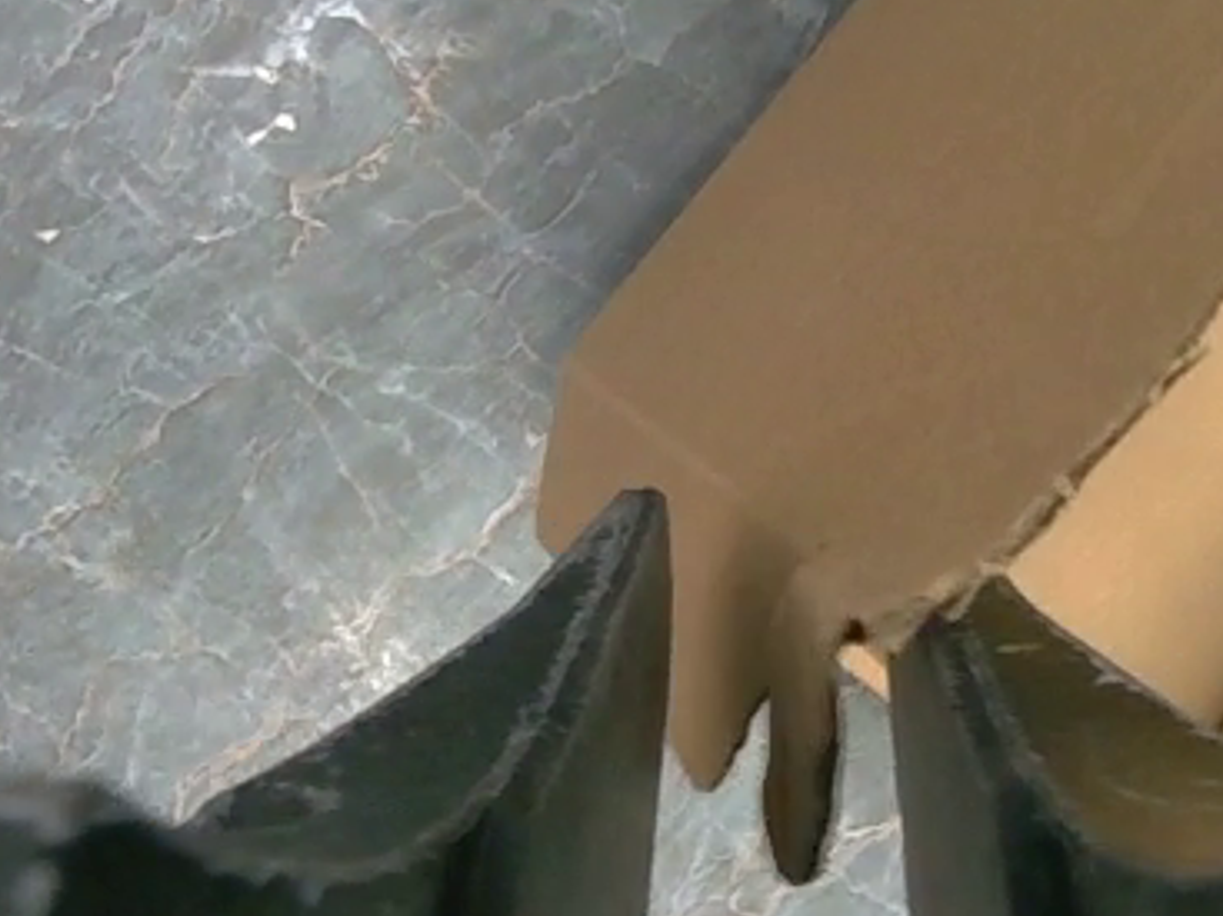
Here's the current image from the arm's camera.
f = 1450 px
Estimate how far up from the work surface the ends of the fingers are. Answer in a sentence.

The fingertips are 5.1 in off the work surface.

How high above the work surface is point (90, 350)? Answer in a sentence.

Relative to the work surface, the height of point (90, 350) is 0.0 in.

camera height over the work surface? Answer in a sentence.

The camera is 10.9 in above the work surface.

